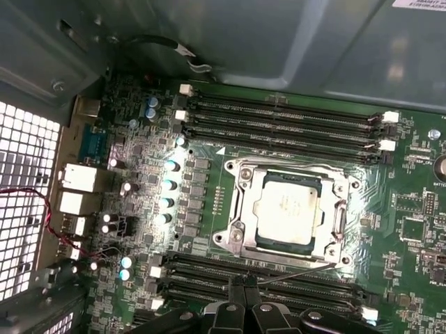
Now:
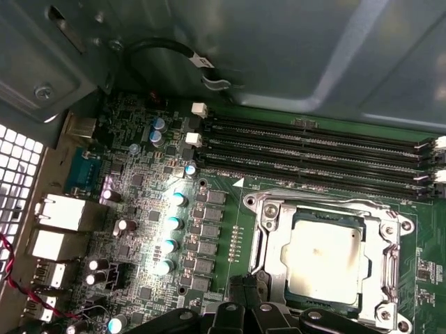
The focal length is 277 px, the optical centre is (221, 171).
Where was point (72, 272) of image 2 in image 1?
[91, 224]
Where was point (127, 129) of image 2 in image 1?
[126, 106]
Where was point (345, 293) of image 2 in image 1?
[302, 237]
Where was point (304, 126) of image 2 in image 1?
[276, 102]
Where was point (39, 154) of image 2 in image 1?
[57, 132]
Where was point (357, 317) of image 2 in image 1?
[310, 254]
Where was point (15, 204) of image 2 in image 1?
[44, 172]
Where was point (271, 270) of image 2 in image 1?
[245, 220]
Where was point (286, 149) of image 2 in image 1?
[260, 122]
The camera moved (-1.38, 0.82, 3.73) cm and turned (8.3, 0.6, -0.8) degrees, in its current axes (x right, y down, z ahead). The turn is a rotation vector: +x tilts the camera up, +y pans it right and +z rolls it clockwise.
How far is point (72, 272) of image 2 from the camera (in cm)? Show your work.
In image 1: (91, 224)
Lens distortion: small
With the camera's turn undone = (91, 224) rotated by (-8.3, -0.6, 0.8) degrees = (81, 266)
Disparity in x = 81 - 72 = 9 px, too small to triangulate
Depth by eye ≈ 16.4 cm
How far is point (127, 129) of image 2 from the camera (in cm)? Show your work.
In image 1: (126, 106)
Lens distortion: small
With the camera's turn undone = (126, 106) rotated by (-8.3, -0.6, 0.8) degrees = (126, 146)
Disparity in y = 146 - 129 = 17 px
Pixels from centre = 146 - 171 = -25 px
Depth = (focal length × move down - pixels from centre × move ahead) / disparity = (277 × 0.82 - (-25) × 3.73) / 17 = (227.14 - (-93.25)) / 17 = 320.39 / 17 = 18.8 cm
